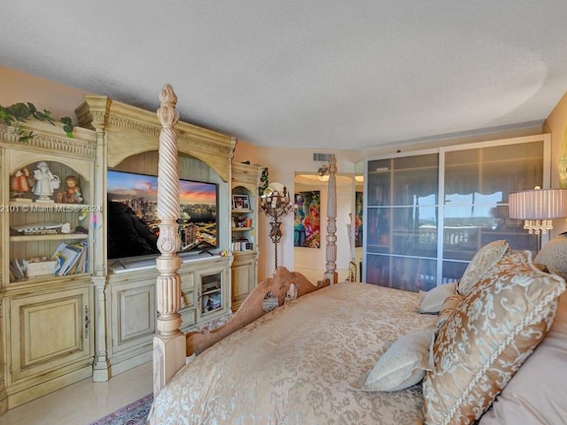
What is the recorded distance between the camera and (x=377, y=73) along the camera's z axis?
6.94ft

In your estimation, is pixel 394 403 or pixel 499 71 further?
pixel 499 71

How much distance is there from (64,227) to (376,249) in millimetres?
3782

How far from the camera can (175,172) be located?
1.47 meters

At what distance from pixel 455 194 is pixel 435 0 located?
286 centimetres

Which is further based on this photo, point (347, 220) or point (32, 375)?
point (347, 220)

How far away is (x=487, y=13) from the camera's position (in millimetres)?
1467

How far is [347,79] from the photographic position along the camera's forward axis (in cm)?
222

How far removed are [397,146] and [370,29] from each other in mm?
3009

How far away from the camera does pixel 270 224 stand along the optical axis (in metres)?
4.46

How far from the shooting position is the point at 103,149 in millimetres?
2391

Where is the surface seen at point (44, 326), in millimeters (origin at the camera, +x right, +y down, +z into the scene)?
(-1787, 849, 2146)

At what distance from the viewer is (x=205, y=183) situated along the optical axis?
348cm

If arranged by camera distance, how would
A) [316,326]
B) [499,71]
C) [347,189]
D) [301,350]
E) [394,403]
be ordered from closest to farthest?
[394,403], [301,350], [316,326], [499,71], [347,189]

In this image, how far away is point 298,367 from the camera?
3.76 ft

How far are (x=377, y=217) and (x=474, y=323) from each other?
137 inches

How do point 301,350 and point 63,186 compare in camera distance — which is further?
point 63,186

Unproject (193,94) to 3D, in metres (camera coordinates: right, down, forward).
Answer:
(-0.81, -1.06, 2.54)

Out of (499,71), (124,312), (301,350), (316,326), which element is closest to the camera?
(301,350)

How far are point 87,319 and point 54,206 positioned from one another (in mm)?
953

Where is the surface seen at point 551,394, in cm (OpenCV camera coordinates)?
(67, 46, 70)

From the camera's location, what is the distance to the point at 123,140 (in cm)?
251

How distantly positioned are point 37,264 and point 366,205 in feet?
12.6
